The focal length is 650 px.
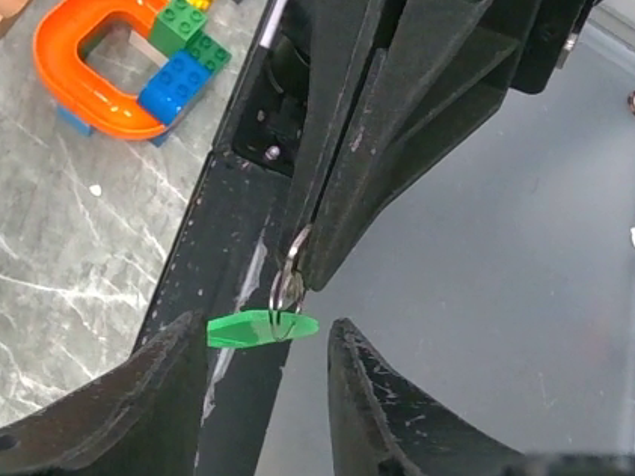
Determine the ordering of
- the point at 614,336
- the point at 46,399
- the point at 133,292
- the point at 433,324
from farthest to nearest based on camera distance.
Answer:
1. the point at 614,336
2. the point at 433,324
3. the point at 133,292
4. the point at 46,399

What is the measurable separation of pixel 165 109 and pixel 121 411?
0.450m

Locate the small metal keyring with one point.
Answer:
(287, 286)

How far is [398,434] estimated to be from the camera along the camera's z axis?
81 mm

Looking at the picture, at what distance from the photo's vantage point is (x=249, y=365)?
1.711ft

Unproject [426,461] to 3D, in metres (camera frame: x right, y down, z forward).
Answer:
(0.012, 0.024, 0.071)

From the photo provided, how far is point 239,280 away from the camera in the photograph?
1.777 ft

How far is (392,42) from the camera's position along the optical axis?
137 mm

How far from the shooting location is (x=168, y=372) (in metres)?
0.104

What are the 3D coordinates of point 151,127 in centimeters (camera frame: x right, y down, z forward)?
(-13.3, -8.9, 51.9)

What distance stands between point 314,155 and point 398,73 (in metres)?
0.027

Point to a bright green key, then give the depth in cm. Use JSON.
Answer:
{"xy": [260, 327], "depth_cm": 16.6}

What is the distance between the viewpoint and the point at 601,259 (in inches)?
28.77

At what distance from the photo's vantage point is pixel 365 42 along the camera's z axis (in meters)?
0.139

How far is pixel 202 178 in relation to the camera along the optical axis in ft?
1.844

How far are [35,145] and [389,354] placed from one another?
0.347 metres

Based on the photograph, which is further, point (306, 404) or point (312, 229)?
point (306, 404)

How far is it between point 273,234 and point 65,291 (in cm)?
17.7

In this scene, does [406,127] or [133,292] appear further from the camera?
[133,292]
